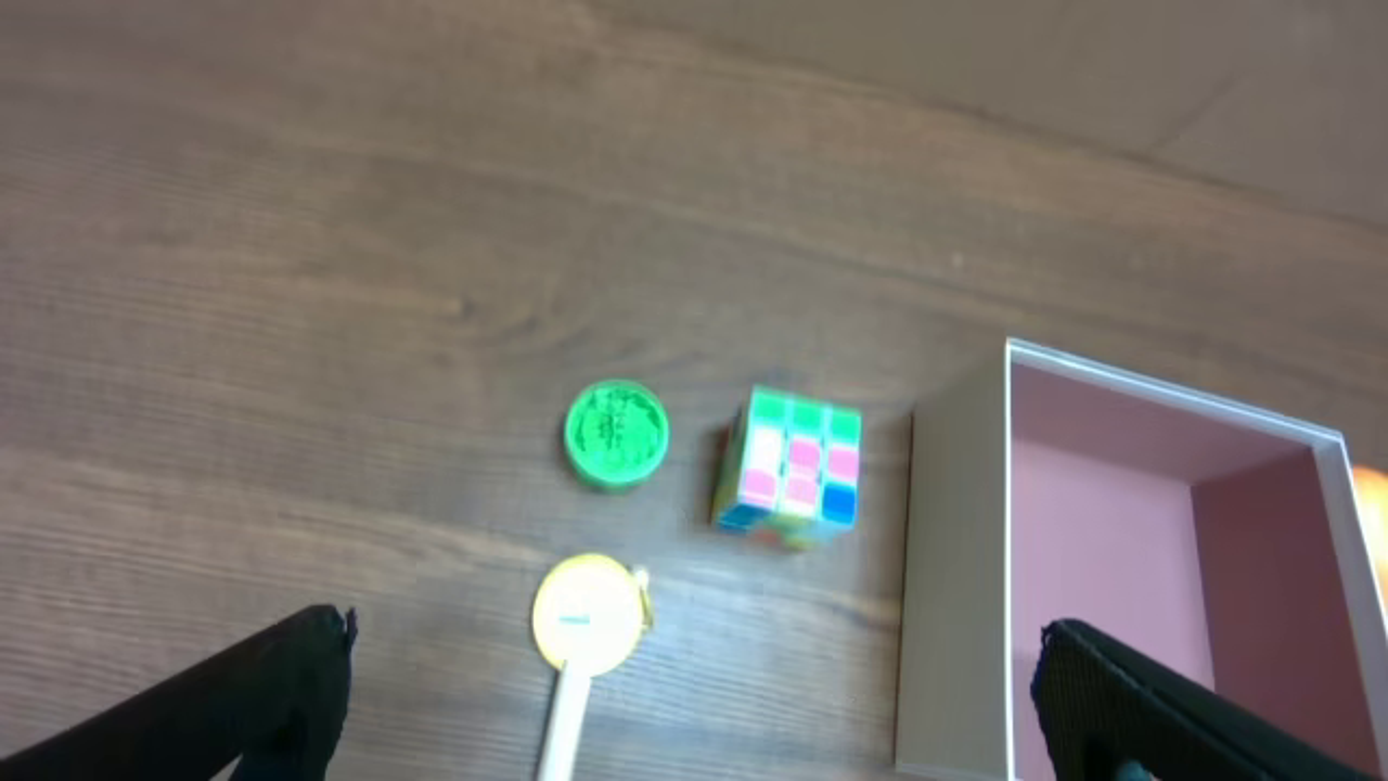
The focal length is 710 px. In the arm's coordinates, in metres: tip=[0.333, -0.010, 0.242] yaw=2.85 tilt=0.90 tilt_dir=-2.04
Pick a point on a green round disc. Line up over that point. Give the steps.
Green round disc: pixel (614, 424)
Spot straight below the gripper: (571, 688)
Error right in the image ≈ 0.012 m
Error up in the image ≈ 0.121 m
Image right, in the arm's axes = (cos(yaw), sin(yaw)) = (cos(2.85), sin(2.85)) = (-0.958, 0.287)
Image up, in the arm's axes = (-sin(yaw), cos(yaw)) = (-0.287, -0.958)
Move = error right × image right + error up × image up = 0.012 × (-0.958, 0.287) + 0.121 × (-0.287, -0.958) = (-0.046, -0.112) m
Target = tip + move = (0.333, -0.010) + (-0.046, -0.112) = (0.287, -0.122) m
Length of the move = √((-0.046)² + (-0.112)²) = 0.121 m
Lined up before the move (within 0.02 m)? 0.121 ≥ 0.02, so no
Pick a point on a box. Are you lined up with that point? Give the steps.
Box: pixel (1135, 506)
Spot straight below the gripper: (571, 688)
Error right in the image ≈ 0.328 m
Error up in the image ≈ 0.106 m
Image right, in the arm's axes = (cos(yaw), sin(yaw)) = (cos(2.85), sin(2.85)) = (-0.958, 0.287)
Image up, in the arm's axes = (-sin(yaw), cos(yaw)) = (-0.287, -0.958)
Move = error right × image right + error up × image up = 0.328 × (-0.958, 0.287) + 0.106 × (-0.287, -0.958) = (-0.345, -0.007) m
Target = tip + move = (0.333, -0.010) + (-0.345, -0.007) = (-0.012, -0.017) m
Length of the move = √((-0.345)² + (-0.007)²) = 0.345 m
Lined up (within 0.02 m)? 0.345 ≥ 0.02, so no
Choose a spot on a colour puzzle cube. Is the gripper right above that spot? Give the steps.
Colour puzzle cube: pixel (788, 478)
Spot straight below the gripper: (571, 688)
Error right in the image ≈ 0.088 m
Error up in the image ≈ 0.089 m
Image right, in the arm's axes = (cos(yaw), sin(yaw)) = (cos(2.85), sin(2.85)) = (-0.958, 0.287)
Image up, in the arm's axes = (-sin(yaw), cos(yaw)) = (-0.287, -0.958)
Move = error right × image right + error up × image up = 0.088 × (-0.958, 0.287) + 0.089 × (-0.287, -0.958) = (-0.110, -0.060) m
Target = tip + move = (0.333, -0.010) + (-0.110, -0.060) = (0.223, -0.070) m
Length of the move = √((-0.110)² + (-0.060)²) = 0.125 m
Lined up (within 0.02 m)? 0.125 ≥ 0.02, so no
